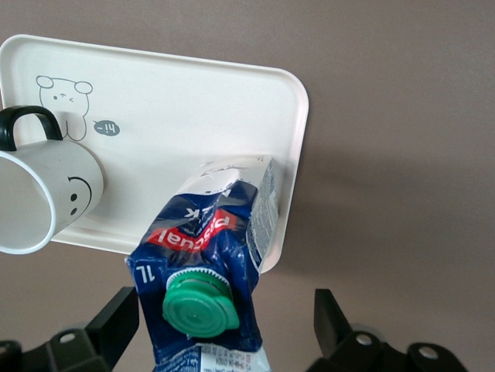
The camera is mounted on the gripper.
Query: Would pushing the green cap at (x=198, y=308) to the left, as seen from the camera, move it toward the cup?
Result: yes
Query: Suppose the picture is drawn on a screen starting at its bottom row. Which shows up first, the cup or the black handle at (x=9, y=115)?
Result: the cup
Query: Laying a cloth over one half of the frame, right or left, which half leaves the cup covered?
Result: left
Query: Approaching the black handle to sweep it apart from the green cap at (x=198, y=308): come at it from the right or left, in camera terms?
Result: right
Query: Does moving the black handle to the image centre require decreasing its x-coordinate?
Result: no
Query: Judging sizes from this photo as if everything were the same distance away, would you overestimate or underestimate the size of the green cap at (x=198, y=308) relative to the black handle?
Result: overestimate
